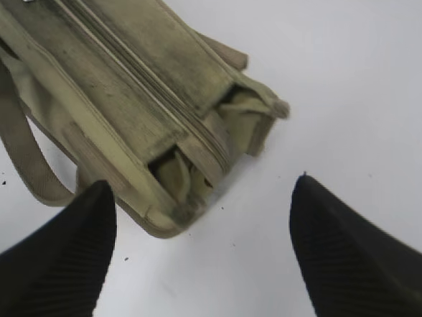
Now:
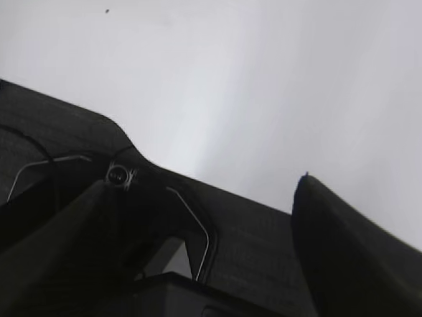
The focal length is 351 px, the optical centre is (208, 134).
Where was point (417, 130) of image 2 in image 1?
out of view
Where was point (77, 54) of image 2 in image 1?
out of view
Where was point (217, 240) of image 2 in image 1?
out of view
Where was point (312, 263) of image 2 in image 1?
on the gripper
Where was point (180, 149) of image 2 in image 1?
out of view
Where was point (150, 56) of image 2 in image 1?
out of view
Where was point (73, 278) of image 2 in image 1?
on the gripper
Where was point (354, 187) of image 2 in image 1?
out of view
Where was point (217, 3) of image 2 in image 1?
out of view
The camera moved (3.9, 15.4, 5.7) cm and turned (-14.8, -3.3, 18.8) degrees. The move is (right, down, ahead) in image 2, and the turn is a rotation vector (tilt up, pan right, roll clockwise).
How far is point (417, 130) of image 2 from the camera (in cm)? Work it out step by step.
Same point in image 1: out of view, so can't triangulate
Depth by eye ≈ 22.5 cm
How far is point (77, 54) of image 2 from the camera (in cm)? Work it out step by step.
Same point in image 1: out of view, so can't triangulate
Depth by eye ≈ 24.8 cm
